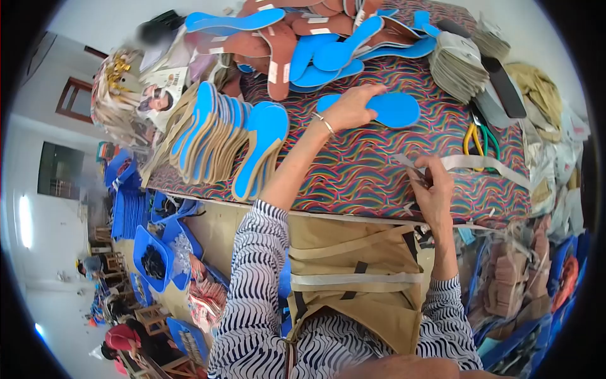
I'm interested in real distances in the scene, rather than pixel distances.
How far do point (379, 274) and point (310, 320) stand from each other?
0.22 metres

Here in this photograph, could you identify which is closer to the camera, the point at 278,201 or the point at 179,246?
the point at 278,201

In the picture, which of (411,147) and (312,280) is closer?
(411,147)

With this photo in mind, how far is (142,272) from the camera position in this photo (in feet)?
4.08

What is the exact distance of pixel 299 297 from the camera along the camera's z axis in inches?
17.52

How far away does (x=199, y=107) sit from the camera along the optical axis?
0.38 meters

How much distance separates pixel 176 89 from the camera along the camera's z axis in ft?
1.74

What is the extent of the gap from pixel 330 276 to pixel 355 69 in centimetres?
48.0

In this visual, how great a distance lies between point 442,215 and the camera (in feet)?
0.84

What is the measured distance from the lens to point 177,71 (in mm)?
520

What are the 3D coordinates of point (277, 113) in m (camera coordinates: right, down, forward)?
(-0.049, -0.153, 0.386)

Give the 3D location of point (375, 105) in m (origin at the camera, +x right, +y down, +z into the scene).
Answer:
(0.160, -0.174, 0.372)

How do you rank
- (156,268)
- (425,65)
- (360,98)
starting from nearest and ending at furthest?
(360,98) < (425,65) < (156,268)

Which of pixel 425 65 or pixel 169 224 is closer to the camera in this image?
pixel 425 65

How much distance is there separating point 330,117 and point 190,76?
61.4 cm

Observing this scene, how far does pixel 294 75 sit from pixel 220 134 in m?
0.22

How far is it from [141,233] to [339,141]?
1868mm

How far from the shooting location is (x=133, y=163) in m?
1.54

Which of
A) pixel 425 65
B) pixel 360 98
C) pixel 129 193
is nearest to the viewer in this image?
pixel 360 98

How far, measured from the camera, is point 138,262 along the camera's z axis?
126.0 cm

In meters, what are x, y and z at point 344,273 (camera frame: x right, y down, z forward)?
(0.105, 0.210, 0.428)

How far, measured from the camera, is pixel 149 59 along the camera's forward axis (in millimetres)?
498

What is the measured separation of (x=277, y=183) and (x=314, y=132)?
10.0 centimetres
